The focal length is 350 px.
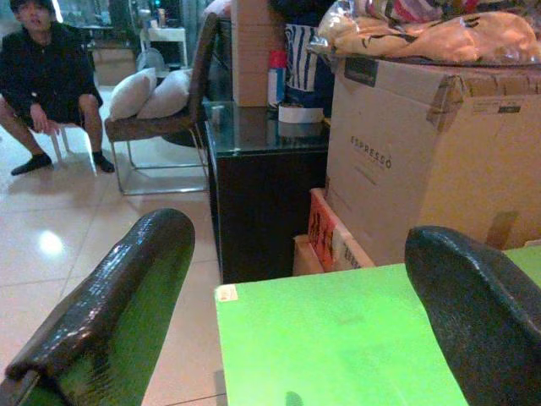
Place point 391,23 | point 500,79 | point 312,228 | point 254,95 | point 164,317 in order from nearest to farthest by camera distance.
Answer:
point 164,317 → point 500,79 → point 391,23 → point 312,228 → point 254,95

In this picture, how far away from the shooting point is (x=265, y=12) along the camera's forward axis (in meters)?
1.003

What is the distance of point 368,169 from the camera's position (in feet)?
2.026

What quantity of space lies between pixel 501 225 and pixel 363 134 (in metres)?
0.267

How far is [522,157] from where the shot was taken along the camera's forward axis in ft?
1.580

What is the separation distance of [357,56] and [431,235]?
0.590m

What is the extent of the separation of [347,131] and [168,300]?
0.643 m

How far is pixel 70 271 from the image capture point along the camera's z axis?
3.881 feet

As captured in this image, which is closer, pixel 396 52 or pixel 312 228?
pixel 396 52

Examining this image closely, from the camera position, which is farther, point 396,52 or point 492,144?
point 396,52

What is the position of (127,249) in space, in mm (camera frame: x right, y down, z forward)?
(-32, 10, 75)

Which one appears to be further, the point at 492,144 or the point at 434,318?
the point at 492,144

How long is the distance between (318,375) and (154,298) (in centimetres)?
29.3

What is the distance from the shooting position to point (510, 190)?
508mm

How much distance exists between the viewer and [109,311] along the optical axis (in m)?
0.061

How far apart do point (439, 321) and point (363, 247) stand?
598 mm

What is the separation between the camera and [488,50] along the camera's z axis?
0.479 metres

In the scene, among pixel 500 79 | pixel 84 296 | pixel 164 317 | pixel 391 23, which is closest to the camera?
pixel 84 296

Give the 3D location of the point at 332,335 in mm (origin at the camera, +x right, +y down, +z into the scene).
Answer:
(63, 142, 366)

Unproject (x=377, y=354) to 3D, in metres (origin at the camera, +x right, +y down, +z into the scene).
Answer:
(0.105, 0.154, 0.346)

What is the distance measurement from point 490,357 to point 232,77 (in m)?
1.198

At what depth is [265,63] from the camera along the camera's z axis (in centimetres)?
107.5

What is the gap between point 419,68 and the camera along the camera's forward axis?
0.473 metres
